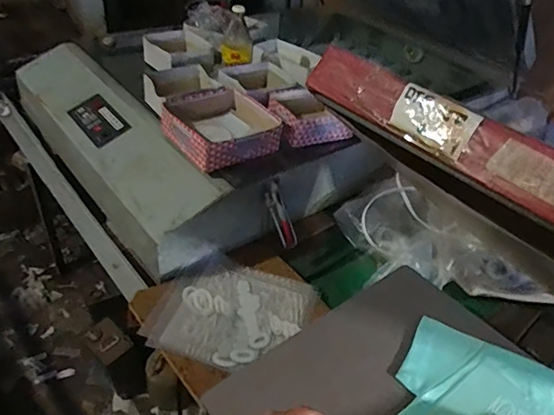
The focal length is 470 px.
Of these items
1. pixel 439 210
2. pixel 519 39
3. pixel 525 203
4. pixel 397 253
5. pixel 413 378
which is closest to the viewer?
pixel 525 203

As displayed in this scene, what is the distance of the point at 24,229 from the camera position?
2091mm

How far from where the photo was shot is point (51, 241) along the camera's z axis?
7.053 feet

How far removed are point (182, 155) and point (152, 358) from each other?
2.801 feet

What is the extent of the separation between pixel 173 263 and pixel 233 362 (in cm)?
21.2

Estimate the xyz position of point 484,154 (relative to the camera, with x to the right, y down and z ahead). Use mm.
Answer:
(138, -35, 314)

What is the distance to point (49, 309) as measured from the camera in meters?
1.816

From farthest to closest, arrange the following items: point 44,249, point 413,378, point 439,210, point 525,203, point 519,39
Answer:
point 44,249 → point 519,39 → point 439,210 → point 413,378 → point 525,203

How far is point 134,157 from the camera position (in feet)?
2.949

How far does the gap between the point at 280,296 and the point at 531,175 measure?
594 millimetres

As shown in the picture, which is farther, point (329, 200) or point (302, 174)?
point (329, 200)

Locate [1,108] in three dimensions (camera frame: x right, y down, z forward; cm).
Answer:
(-76.0, -27.2, 131.0)

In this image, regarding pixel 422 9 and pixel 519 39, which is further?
pixel 422 9

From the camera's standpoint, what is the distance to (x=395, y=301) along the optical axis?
70.3 cm

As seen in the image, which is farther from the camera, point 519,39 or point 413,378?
point 519,39

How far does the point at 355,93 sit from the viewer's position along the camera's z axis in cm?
37.9

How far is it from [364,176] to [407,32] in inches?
29.16

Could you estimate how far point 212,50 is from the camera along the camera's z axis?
1.157 m

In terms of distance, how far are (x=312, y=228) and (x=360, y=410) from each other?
1.539ft

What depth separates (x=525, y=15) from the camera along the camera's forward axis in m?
1.113

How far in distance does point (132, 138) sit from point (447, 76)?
108.8cm

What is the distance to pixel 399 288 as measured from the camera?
72.6 centimetres

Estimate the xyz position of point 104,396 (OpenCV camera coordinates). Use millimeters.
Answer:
(-574, 632, 1563)
